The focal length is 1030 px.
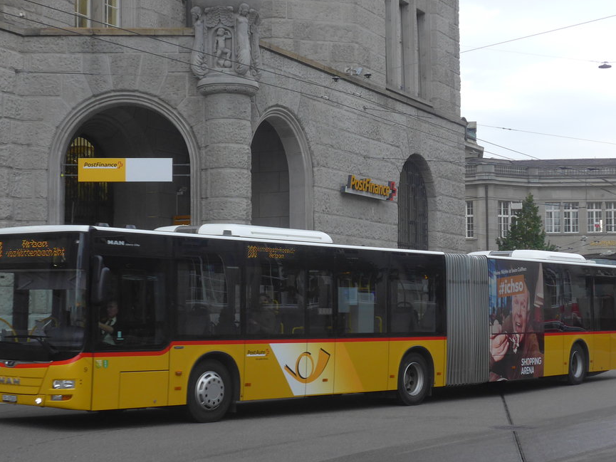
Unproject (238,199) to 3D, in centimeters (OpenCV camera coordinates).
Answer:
(-154, -70, 2305)

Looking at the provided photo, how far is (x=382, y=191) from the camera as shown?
28.8m

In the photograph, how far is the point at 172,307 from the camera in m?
13.3

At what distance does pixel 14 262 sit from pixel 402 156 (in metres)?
18.7

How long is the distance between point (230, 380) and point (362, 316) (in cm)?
305

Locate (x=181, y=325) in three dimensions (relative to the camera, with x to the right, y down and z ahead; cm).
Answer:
(-165, 123, 1342)

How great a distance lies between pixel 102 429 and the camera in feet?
41.9

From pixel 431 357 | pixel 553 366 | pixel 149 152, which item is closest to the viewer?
pixel 431 357

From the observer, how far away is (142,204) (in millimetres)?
26324

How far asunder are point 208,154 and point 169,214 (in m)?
3.81

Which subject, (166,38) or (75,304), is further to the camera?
(166,38)

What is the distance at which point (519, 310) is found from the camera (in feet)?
66.5

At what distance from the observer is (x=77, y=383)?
12.3 metres

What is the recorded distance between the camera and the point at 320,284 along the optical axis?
51.4 ft

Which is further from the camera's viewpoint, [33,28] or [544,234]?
[544,234]

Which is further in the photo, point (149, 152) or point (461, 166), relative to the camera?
point (461, 166)

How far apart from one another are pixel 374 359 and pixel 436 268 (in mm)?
2476

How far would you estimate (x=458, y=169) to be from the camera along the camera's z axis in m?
34.1

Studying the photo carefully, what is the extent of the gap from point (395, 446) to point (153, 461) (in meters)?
2.83

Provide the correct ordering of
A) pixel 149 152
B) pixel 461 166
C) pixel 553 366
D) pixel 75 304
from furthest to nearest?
pixel 461 166 > pixel 149 152 > pixel 553 366 > pixel 75 304

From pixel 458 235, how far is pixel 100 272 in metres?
22.8

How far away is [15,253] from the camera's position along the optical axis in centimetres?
1290

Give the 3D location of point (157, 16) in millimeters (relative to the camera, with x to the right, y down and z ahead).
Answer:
(-3790, -5424, 26166)
